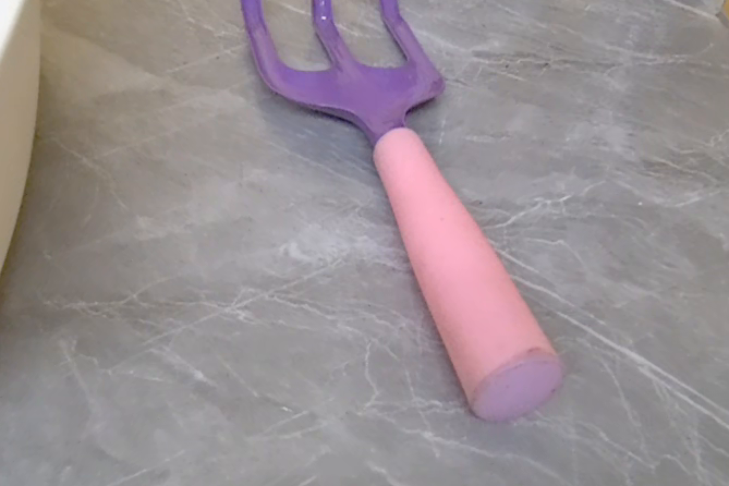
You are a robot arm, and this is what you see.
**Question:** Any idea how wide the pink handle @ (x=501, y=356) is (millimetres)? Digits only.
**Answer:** 23

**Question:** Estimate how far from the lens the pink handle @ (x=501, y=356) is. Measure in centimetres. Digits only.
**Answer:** 19.1

